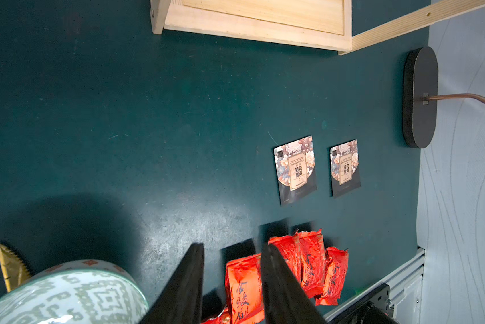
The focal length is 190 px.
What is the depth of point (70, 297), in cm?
17.3
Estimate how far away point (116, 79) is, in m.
0.187
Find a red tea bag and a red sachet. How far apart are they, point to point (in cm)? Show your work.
Red tea bag: pixel (338, 256), depth ≈ 32.9 cm
Red sachet: pixel (312, 244), depth ≈ 30.5 cm
Offset across the image ≈ 6.4 cm
Depth offset = 32.9 − 30.5 = 2.4 cm
Distance = √(offset across the image² + depth offset²) = √(6.4² + 2.4²) = 6.8 cm
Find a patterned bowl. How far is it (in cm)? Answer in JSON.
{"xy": [85, 291], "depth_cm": 17.8}
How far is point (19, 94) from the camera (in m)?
0.157
